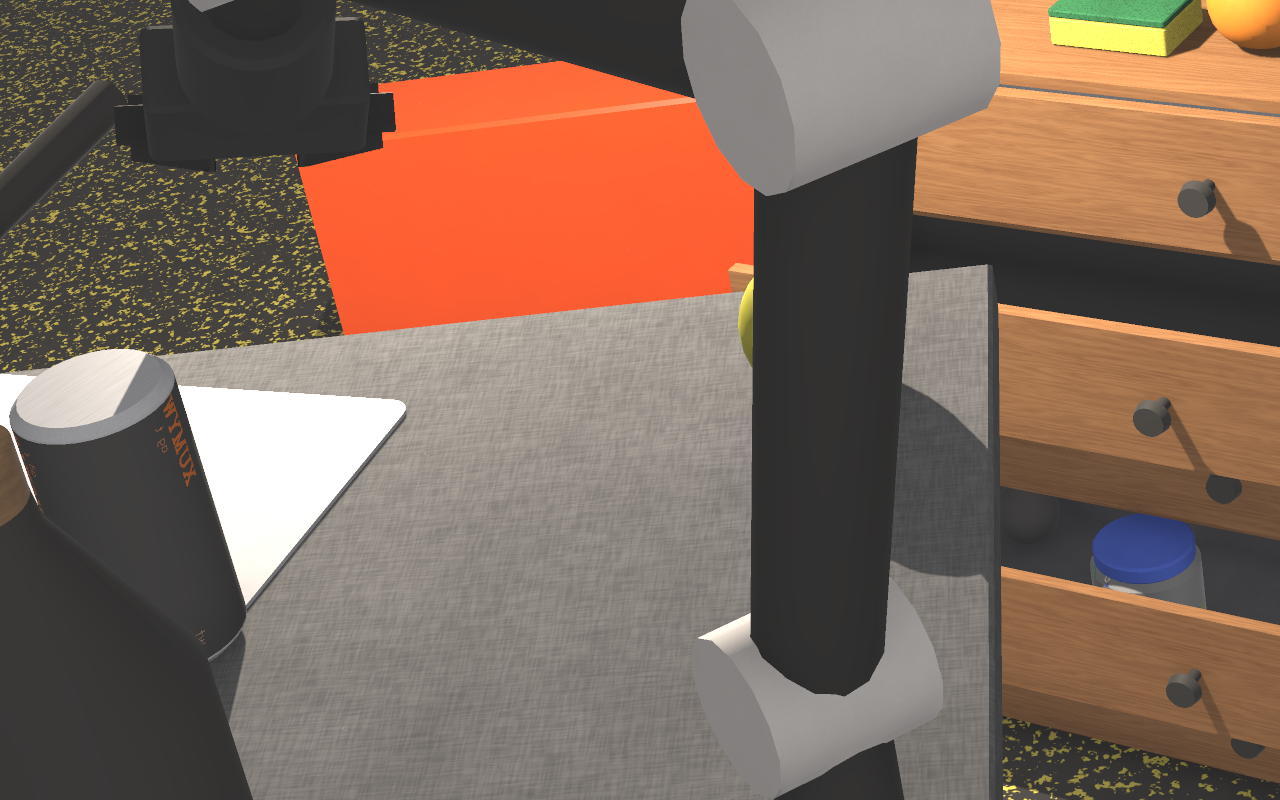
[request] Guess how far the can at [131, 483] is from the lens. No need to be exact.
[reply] 1.1 meters
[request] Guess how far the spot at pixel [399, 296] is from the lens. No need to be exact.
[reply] 2.8 meters
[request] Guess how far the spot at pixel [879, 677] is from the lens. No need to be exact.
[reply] 0.8 meters
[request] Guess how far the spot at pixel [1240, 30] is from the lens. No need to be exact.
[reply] 2.1 meters
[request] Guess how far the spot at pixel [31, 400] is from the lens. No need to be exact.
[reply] 1.1 meters
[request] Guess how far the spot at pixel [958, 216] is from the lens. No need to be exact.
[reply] 2.2 meters
